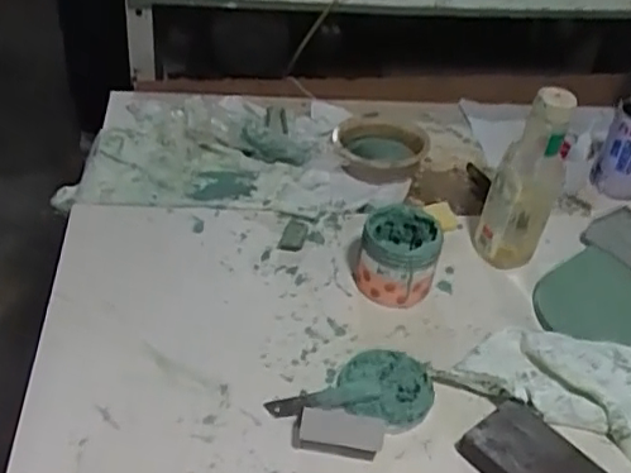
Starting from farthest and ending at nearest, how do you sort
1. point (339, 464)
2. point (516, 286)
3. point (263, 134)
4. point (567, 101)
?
point (263, 134), point (516, 286), point (567, 101), point (339, 464)

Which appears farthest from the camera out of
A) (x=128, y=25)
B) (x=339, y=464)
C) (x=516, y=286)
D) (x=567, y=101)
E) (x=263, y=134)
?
(x=128, y=25)

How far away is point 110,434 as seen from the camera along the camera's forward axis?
577 mm

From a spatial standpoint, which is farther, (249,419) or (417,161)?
(417,161)

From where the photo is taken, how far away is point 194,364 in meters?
0.646

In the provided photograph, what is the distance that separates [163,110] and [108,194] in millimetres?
142

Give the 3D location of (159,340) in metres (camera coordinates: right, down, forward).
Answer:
(-0.147, 0.098, 0.666)

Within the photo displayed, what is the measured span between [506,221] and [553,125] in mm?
112

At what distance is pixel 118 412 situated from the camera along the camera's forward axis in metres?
0.591

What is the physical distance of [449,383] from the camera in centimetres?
65.2

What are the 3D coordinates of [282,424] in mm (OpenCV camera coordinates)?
(-28, 161, 607)

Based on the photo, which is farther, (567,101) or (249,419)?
(567,101)

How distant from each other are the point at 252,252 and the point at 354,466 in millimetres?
273

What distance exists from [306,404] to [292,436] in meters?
0.033

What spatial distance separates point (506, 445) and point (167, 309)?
0.337 metres

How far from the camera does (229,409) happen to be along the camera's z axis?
60.8cm

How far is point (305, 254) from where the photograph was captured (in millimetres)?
764

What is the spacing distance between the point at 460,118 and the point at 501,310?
0.358 metres

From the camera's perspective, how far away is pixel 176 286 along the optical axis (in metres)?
0.719

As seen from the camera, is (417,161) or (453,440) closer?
(453,440)

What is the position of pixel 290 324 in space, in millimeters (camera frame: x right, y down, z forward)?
(-25, 86, 693)

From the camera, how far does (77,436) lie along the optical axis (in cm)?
57.4

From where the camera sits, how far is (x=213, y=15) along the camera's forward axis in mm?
1299
